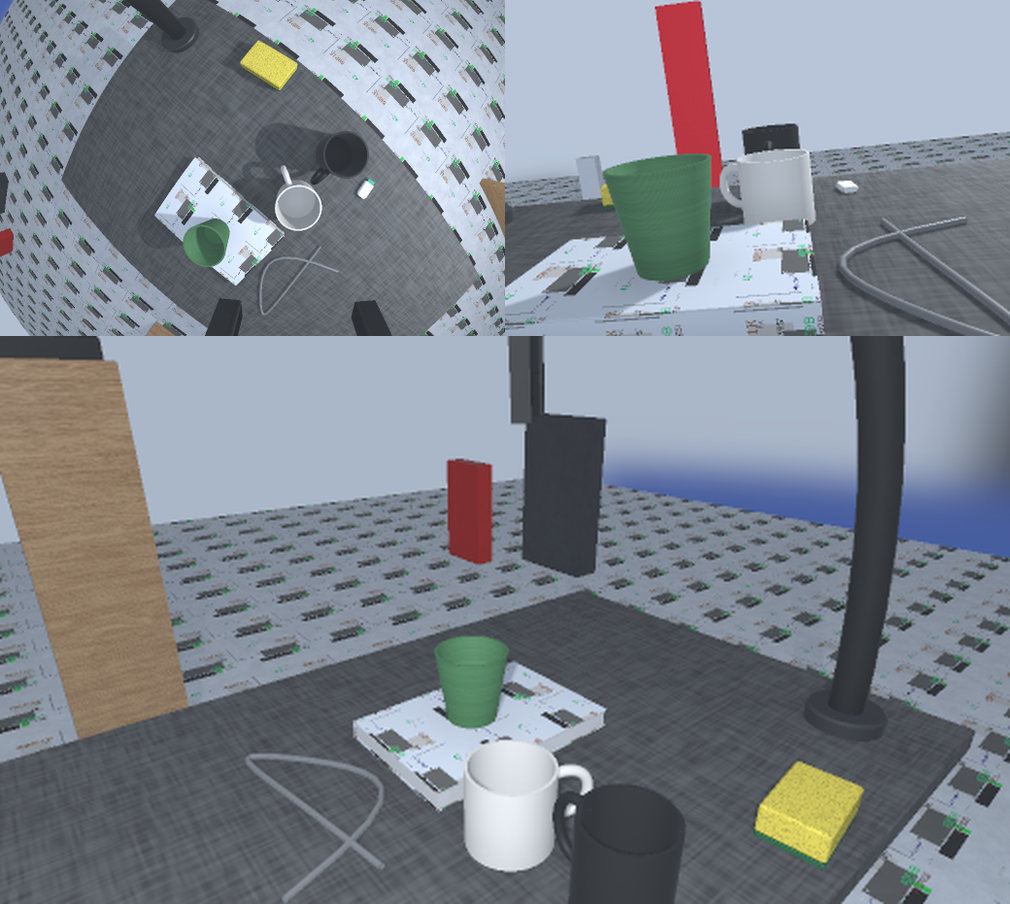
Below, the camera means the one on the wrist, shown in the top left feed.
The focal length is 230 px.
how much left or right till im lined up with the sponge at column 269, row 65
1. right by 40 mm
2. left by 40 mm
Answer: 2
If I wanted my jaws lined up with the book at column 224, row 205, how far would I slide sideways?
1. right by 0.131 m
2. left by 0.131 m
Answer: 2
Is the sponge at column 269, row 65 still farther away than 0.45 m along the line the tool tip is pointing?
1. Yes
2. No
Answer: 2
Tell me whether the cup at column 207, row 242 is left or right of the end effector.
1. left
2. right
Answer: 1
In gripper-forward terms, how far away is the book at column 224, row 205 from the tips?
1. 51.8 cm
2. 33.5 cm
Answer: 2
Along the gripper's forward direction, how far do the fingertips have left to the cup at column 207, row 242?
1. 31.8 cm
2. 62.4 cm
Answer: 1
